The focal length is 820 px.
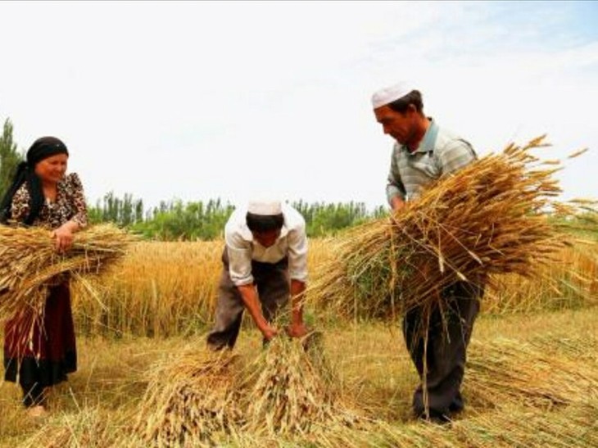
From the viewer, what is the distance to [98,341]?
6.88 m

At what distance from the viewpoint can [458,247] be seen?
3592 millimetres

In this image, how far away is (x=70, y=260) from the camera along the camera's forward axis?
4.59m

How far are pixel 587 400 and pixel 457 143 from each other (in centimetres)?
129

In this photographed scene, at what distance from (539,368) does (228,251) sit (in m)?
2.06

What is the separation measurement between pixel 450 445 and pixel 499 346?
8.04ft

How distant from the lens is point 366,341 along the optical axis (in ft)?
22.0

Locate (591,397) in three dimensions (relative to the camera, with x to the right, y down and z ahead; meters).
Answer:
(1.42, 0.85, 4.02)

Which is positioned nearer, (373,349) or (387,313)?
(387,313)

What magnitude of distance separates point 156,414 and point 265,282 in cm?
119

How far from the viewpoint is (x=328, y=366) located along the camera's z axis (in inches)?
169

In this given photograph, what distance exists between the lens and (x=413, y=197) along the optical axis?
3.72 metres

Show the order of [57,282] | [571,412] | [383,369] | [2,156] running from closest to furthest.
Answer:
[571,412] < [57,282] < [383,369] < [2,156]

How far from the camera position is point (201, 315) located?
7.45 metres

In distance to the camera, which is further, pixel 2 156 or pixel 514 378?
pixel 2 156

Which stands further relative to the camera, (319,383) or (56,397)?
(56,397)

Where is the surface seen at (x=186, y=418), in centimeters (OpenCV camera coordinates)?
(-53, 91, 387)

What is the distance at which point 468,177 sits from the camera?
3.49m

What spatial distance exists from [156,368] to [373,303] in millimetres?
1448

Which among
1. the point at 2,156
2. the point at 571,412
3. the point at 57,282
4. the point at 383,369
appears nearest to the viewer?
the point at 571,412

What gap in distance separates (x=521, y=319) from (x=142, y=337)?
149 inches

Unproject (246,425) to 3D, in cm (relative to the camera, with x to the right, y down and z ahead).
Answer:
(-24, 95, 387)

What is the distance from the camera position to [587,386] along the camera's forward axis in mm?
4605
